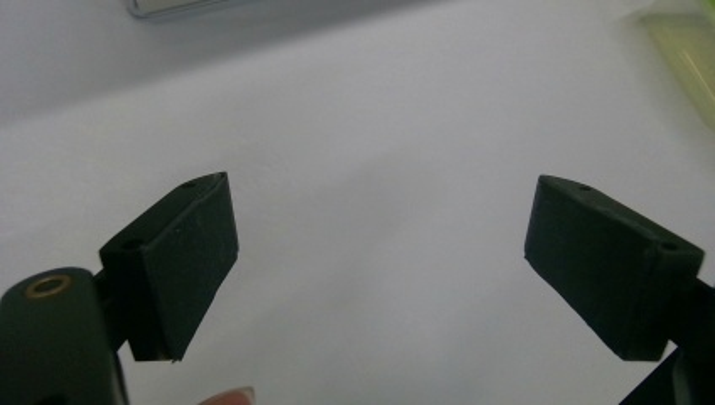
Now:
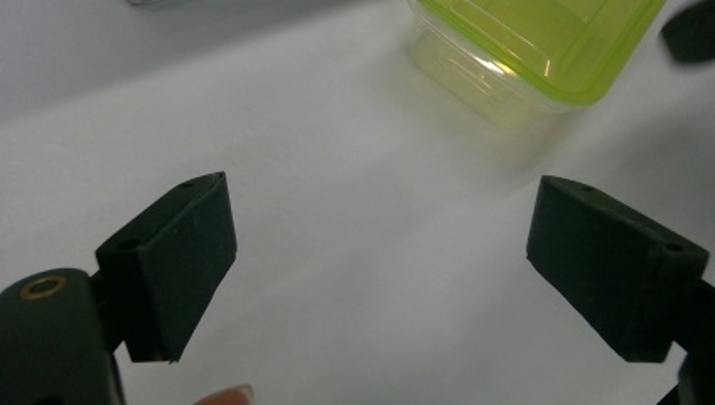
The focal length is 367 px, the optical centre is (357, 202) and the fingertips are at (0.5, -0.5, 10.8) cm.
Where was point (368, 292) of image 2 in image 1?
[361, 294]
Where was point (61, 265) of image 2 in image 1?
[66, 264]
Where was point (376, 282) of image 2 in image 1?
[370, 284]
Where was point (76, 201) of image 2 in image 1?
[76, 201]
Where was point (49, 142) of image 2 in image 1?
[50, 144]
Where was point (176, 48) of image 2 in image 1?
[177, 59]
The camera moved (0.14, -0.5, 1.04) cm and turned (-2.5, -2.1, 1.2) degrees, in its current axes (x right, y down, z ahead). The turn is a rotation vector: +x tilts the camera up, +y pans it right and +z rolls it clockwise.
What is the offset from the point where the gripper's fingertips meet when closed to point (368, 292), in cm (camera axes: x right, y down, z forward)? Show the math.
In image 1: (361, 294)
Lens distortion: small
Corrected for the turn = (361, 294) rotated by (2.5, 2.1, -1.2) degrees = (376, 277)
Disparity in y = 277 - 292 = -15 px
Pixels from centre = 277 - 202 = 75 px
Depth = (focal length · move down - pixels from centre · move ahead) / disparity = (367 · (-0.5) - 75 · 1.04) / (-15) = (-183.5 - 78) / (-15) = -261.5 / (-15) = 17.4 cm
Right of the camera = (x - centre x) · depth / focal length = (368 - 357) · 17.4 / 367 = 0.5 cm
Down from the camera = (y - centre y) · depth / focal length = (292 - 202) · 17.4 / 367 = 4.3 cm
From the fingertips = (right, down, depth) - fingertips = (0.5, 4.3, 17.4) - (0.5, -0.5, 10.8) = (0.0, 4.8, 6.6) cm
Between the fingers? no
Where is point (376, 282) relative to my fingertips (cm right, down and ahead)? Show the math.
In image 1: (370, 284)
Lens distortion: small
Corrected for the turn = (370, 284) rotated by (2.5, 2.1, -1.2) degrees = (385, 267)
Disparity in y = 267 - 282 = -15 px
Pixels from centre = 267 - 202 = 65 px
Depth = (focal length · move down - pixels from centre · move ahead) / disparity = (367 · (-0.5) - 65 · 1.04) / (-15) = (-183.5 - 67.6) / (-15) = -251.1 / (-15) = 16.7 cm
Right of the camera = (x - centre x) · depth / focal length = (376 - 357) · 16.7 / 367 = 0.9 cm
Down from the camera = (y - centre y) · depth / focal length = (282 - 202) · 16.7 / 367 = 3.6 cm
From the fingertips = (right, down, depth) - fingertips = (0.9, 3.6, 16.7) - (0.5, -0.5, 10.8) = (0.4, 4.1, 5.9) cm
Between the fingers? no
